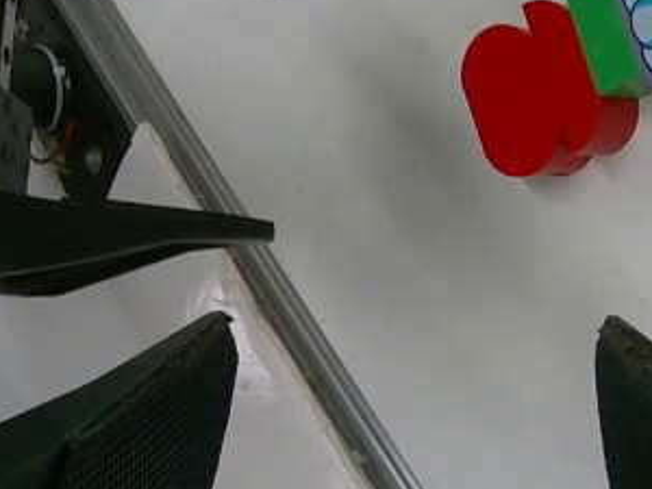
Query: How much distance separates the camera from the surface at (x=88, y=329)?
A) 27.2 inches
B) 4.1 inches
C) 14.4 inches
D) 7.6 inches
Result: A)
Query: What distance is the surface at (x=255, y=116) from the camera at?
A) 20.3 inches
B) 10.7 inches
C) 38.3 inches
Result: A)
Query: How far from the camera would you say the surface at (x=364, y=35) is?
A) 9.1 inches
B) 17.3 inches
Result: B)
